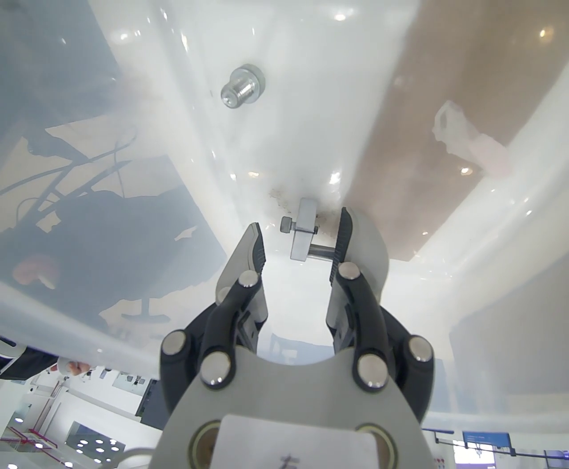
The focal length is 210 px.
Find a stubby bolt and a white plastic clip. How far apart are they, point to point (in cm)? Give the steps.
Stubby bolt: at (243, 88), depth ≈ 7.8 cm
White plastic clip: at (466, 141), depth ≈ 9.1 cm
Offset across the image ≈ 9.6 cm
Depth offset = 9.1 − 7.8 = 1.3 cm
Distance = √(offset across the image² + depth offset²) = √(9.6² + 1.3²) = 9.7 cm
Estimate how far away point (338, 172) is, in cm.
11.2
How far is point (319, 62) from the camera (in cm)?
7.7
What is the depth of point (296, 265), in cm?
19.2
